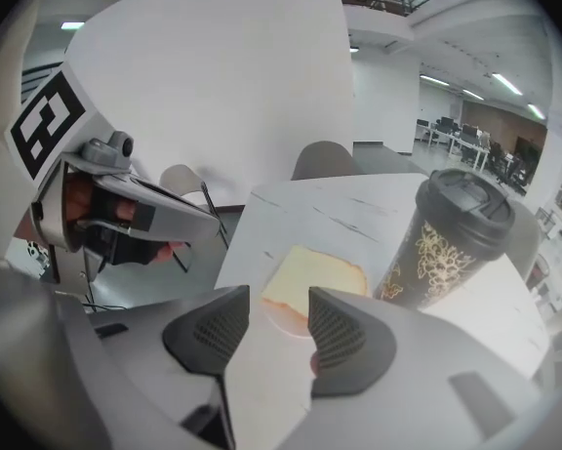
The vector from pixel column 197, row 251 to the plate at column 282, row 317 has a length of 136.9 centimetres.
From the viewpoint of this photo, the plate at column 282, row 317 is 19.6 centimetres away.
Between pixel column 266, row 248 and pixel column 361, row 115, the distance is 424.4 centimetres.
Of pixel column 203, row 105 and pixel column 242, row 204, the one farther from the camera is pixel column 242, row 204.
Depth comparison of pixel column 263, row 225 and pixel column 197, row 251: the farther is pixel column 197, row 251.
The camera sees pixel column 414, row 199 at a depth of 34.9 centimetres.
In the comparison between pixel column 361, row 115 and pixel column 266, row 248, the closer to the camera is pixel column 266, row 248.
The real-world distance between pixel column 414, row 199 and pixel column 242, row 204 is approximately 153.1 centimetres.
